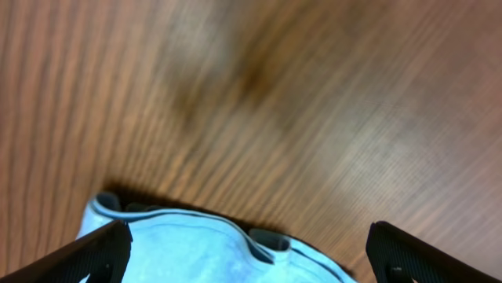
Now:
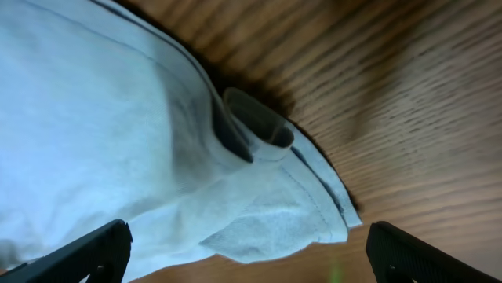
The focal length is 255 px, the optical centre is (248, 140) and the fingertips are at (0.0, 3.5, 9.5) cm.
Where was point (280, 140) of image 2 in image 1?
[284, 247]
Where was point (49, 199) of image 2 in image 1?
out of view
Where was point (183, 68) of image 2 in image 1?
[226, 228]
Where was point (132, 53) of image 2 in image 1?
[202, 229]
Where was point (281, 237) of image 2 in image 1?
out of view
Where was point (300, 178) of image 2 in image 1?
[305, 265]
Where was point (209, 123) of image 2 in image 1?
[248, 250]
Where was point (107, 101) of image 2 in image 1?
[188, 256]
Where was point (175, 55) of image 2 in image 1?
[222, 223]
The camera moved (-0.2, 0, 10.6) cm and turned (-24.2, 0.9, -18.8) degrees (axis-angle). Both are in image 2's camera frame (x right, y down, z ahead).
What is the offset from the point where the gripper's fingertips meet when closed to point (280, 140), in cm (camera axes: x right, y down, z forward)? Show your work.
Same point in image 1: (284, 247)
Lens distortion: small
With the camera's turn undone = (284, 247) rotated by (24.2, -0.9, 18.8) degrees = (261, 140)
Parallax in x = 261 - 280 = -19 px
Pixels from centre = 261 - 248 = 13 px
Depth = (focal length * move right - pixels from centre * move ahead) / parallax = (255 * (-0.2) - 13 * 10.6) / (-19) = (-51 - 137.8) / (-19) = -188.8 / (-19) = 9.9 cm
Right of the camera = (x - centre x) * depth / focal length = (280 - 248) * 9.9 / 255 = 1.2 cm
Down from the camera = (y - centre y) * depth / focal length = (140 - 140) * 9.9 / 255 = 0.0 cm
From the fingertips = (right, down, depth) - fingertips = (1.2, 0.0, 9.9) - (0.0, 3.5, 9.5) = (1.2, -3.5, 0.4) cm
Between the fingers? no
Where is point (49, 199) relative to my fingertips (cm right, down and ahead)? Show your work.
Same point in image 1: out of view, so can't triangulate
Estimated depth: about 20.4 cm
Right of the camera: about -16.1 cm
Down from the camera: about 4.8 cm
From the fingertips = (right, down, depth) - fingertips = (-16.1, 4.8, 20.4) - (0.0, 3.5, 9.5) = (-16.1, 1.3, 10.9) cm
Between the fingers? no
